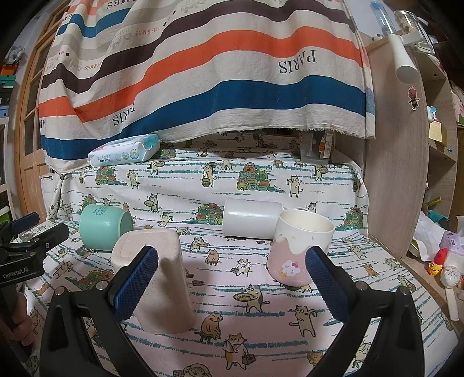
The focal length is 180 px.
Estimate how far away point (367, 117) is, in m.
0.297
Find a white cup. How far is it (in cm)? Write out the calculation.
Location: (248, 219)
Endpoints: (252, 237), (255, 200)
Size in the image = √((255 − 252)² + (237 − 200)²) = 37 px
Physical size ≈ 7.3 cm
Depth = focal length × physical size / size in the image = 180 × 7.3 / 37 = 35.5 cm
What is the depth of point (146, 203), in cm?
41.7
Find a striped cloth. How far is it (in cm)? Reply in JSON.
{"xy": [186, 70], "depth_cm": 35.1}
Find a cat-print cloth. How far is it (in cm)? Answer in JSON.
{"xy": [281, 329], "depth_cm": 15.3}
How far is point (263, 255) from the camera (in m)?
0.302
